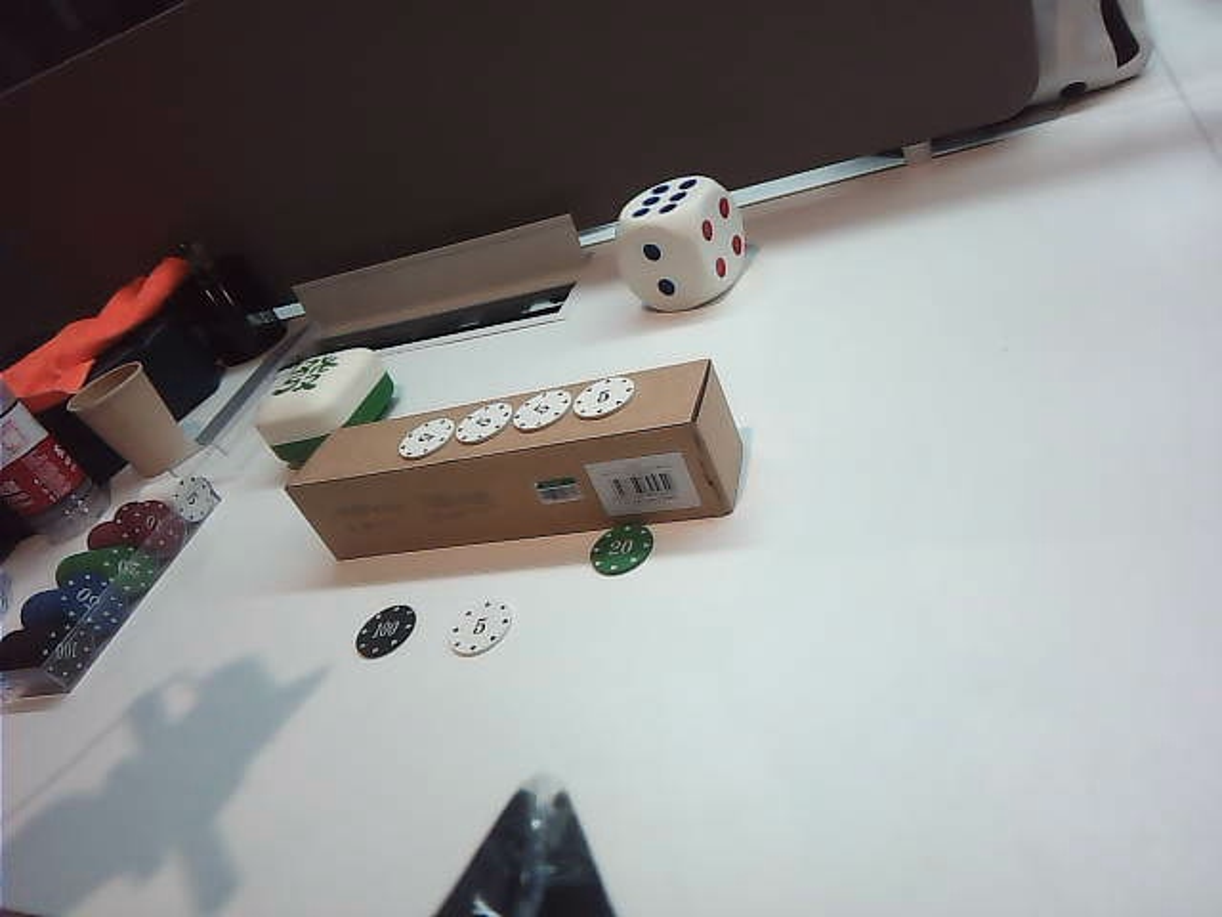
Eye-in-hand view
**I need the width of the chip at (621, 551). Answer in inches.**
1.5 inches

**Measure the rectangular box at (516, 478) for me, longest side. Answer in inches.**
11.7 inches

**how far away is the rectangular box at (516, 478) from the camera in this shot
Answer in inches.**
20.5 inches

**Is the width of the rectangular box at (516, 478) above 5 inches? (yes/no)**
No

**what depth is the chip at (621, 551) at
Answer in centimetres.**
50.3 centimetres

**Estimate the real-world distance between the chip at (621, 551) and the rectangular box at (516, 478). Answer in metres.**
0.077 metres

